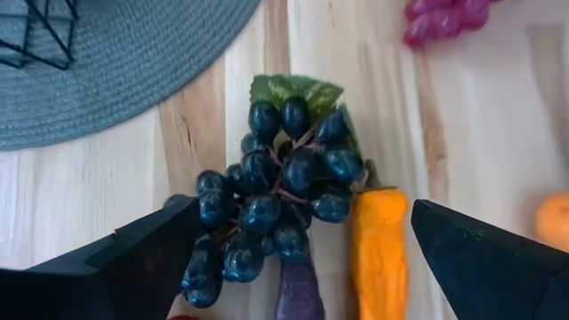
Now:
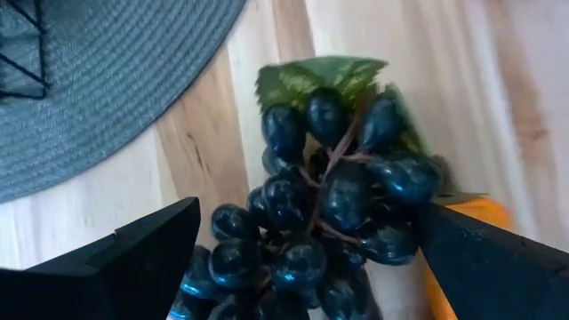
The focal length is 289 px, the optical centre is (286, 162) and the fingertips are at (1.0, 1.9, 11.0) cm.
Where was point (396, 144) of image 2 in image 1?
[340, 141]
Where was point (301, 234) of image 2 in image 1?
[264, 193]
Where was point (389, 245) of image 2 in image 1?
[328, 206]
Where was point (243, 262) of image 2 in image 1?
[220, 206]
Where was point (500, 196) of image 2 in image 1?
[410, 193]
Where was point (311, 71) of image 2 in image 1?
[291, 85]
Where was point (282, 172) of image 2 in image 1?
[257, 150]
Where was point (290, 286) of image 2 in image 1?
[251, 226]
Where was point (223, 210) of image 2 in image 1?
[208, 173]
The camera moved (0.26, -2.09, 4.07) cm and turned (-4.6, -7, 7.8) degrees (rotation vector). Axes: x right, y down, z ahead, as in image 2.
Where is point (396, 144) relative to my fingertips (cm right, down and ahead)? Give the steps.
Match in image 1: (340, 141)
Lens distortion: small
Without the rotation = (340, 141) rotated by (4.6, 7, -7.8) degrees = (373, 107)
Parallax in y = 107 - 144 = -37 px
Pixels from centre = 107 - 162 = -55 px
Depth = (focal length · move down - pixels from centre · move ahead) / parallax = (289 · (-2.09) - (-55) · 4.07) / (-37) = (-604.01 - (-223.85)) / (-37) = -380.16 / (-37) = 10.3 cm
Right of the camera = (x - centre x) · depth / focal length = (396 - 286) · 10.3 / 289 = 3.9 cm
Down from the camera = (y - centre y) · depth / focal length = (144 - 162) · 10.3 / 289 = -0.6 cm
Offset = (right, down, depth) - fingertips = (3.9, -0.6, 10.3) - (1.0, 1.9, 11.0) = (2.9, -2.5, -0.7) cm
If I closed now, would that point be between the fingertips? no
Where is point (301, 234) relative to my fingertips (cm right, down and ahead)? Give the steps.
Match in image 1: (264, 193)
Lens distortion: small
Without the rotation = (264, 193) rotated by (4.6, 7, -7.8) degrees = (302, 170)
Parallax in y = 170 - 234 = -64 px
Pixels from centre = 170 - 162 = 8 px
Depth = (focal length · move down - pixels from centre · move ahead) / parallax = (289 · (-2.09) - 8 · 4.07) / (-64) = (-604.01 - 32.56) / (-64) = -636.57 / (-64) = 9.9 cm
Right of the camera = (x - centre x) · depth / focal length = (301 - 286) · 9.9 / 289 = 0.5 cm
Down from the camera = (y - centre y) · depth / focal length = (234 - 162) · 9.9 / 289 = 2.5 cm
Offset = (right, down, depth) - fingertips = (0.5, 2.5, 9.9) - (1.0, 1.9, 11.0) = (-0.5, 0.6, -1.1) cm
If I closed now, would that point be between the fingertips? yes
